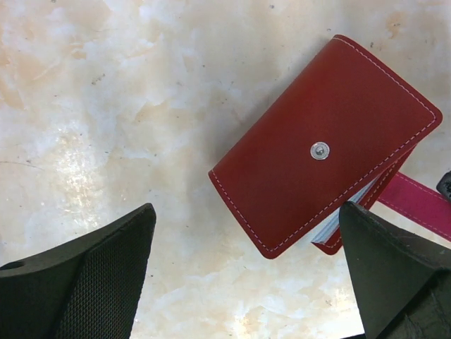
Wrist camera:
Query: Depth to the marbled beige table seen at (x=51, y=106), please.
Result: Around 0.177 m
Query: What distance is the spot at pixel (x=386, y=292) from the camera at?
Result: Around 0.096 m
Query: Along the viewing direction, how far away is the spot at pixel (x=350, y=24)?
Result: Around 0.174 m
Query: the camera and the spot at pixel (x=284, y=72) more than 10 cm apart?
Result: Yes
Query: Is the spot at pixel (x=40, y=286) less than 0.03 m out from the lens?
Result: No
